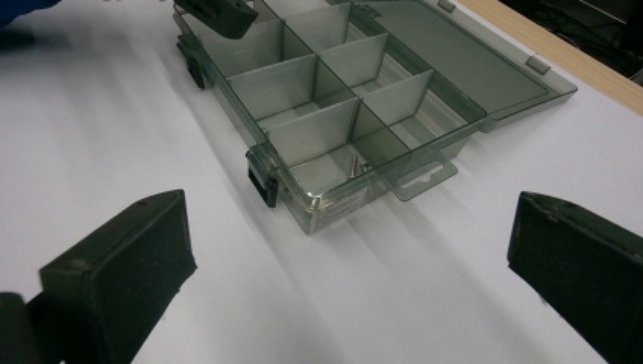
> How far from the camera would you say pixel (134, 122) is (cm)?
I'd say 22.6 centimeters.
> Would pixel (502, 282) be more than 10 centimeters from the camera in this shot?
yep
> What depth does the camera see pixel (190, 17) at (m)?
About 0.249 meters.
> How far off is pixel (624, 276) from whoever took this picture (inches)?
Close to 2.4 inches.
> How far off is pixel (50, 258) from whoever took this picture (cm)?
That's 16.8 centimeters.
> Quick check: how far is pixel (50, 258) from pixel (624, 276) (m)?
It's about 0.224 meters.
